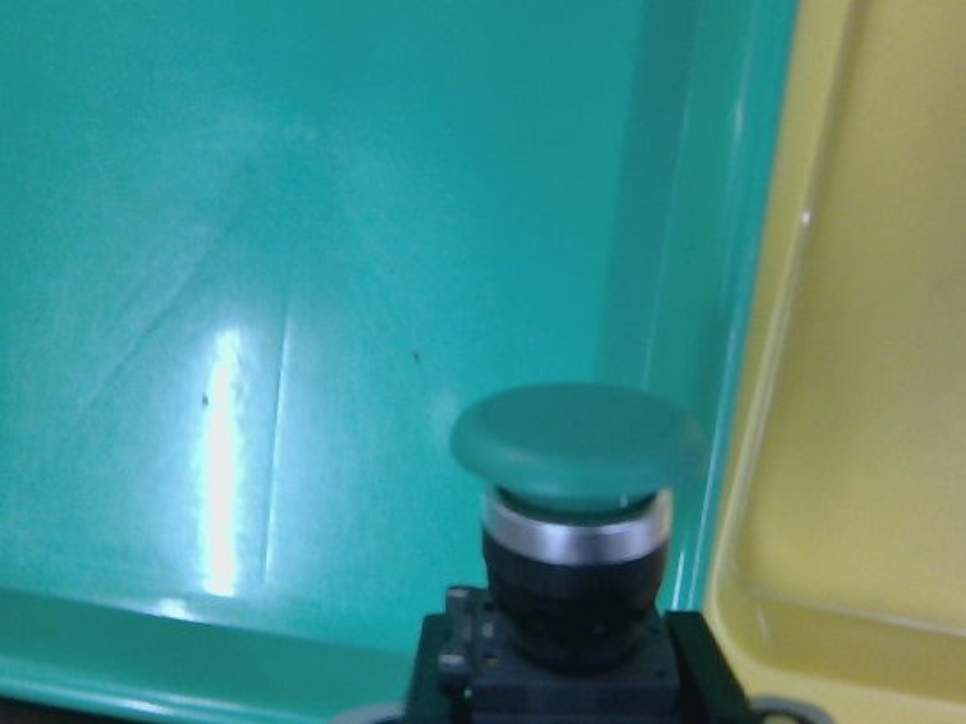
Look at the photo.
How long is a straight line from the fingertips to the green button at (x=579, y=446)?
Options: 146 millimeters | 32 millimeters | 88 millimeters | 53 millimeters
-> 53 millimeters
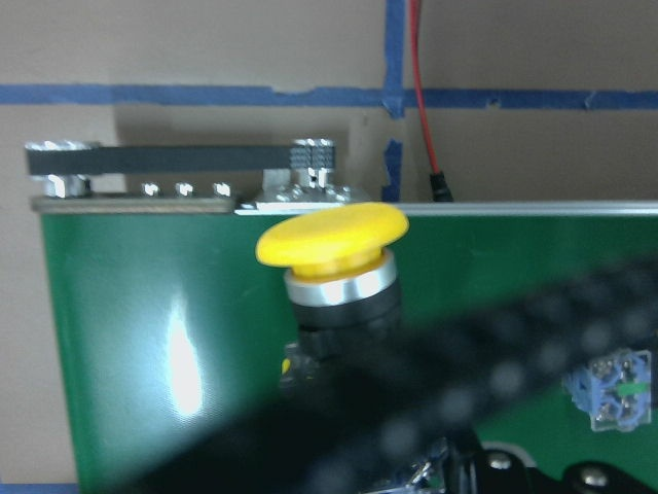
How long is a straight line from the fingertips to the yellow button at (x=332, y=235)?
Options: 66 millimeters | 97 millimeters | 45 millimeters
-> 66 millimeters
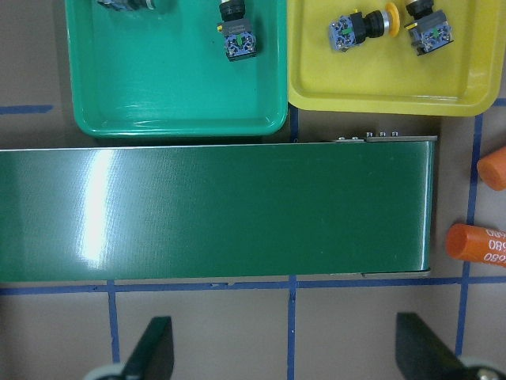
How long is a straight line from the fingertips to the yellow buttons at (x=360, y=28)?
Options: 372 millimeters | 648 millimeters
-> 372 millimeters
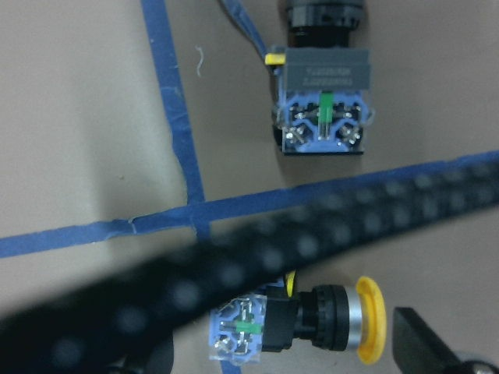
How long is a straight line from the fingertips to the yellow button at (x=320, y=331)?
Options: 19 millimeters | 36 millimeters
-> 19 millimeters
